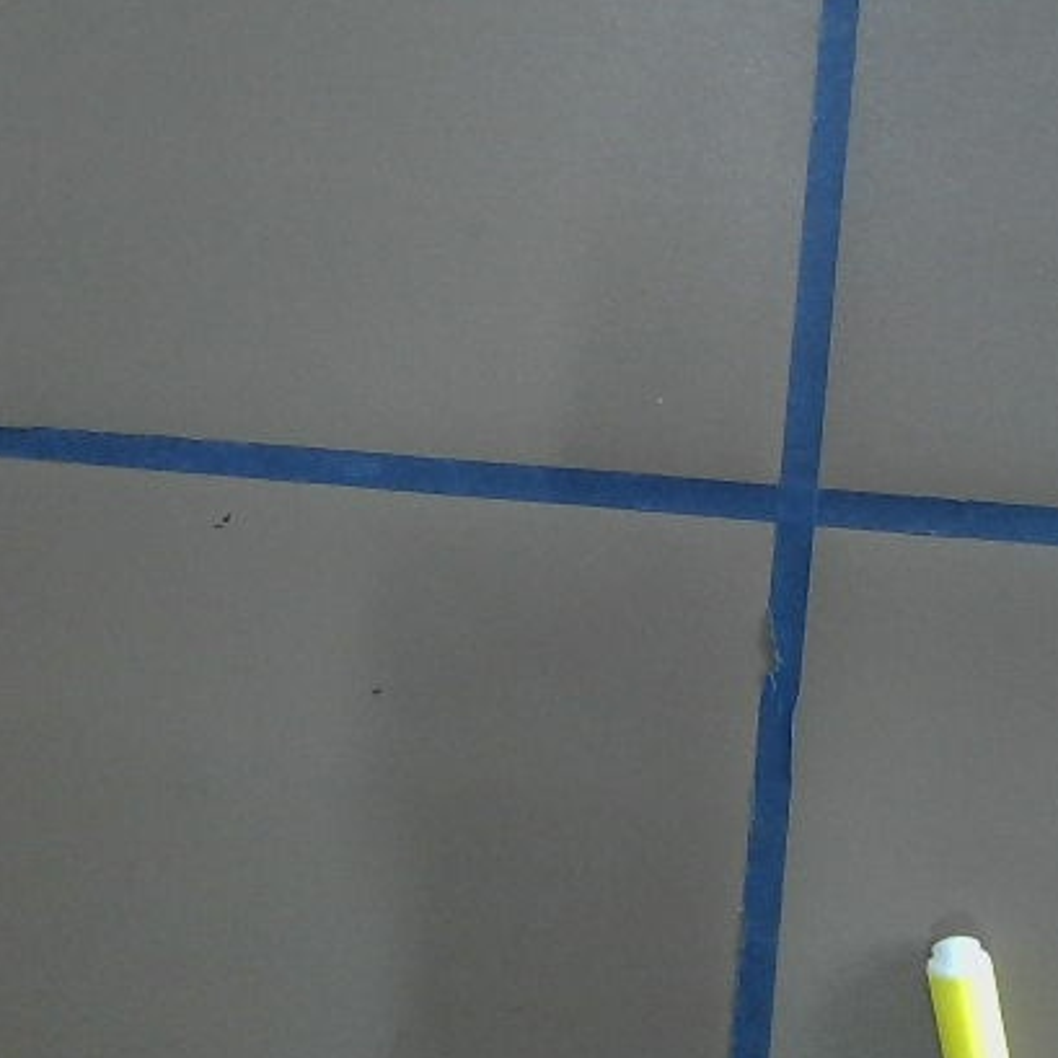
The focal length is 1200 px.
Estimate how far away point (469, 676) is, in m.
0.323
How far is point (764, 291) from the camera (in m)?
0.323
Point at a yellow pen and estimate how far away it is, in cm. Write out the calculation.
Location: (960, 966)
Opposite edges: (938, 1020), (999, 1009)
Apparent size = √((999 - 938)² + (1020 - 1009)²) = 62 px
Physical size ≈ 1.5 cm
Depth = focal length × physical size / apparent size = 1200 × 1.5 / 62 = 29.0 cm
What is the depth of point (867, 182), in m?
0.323
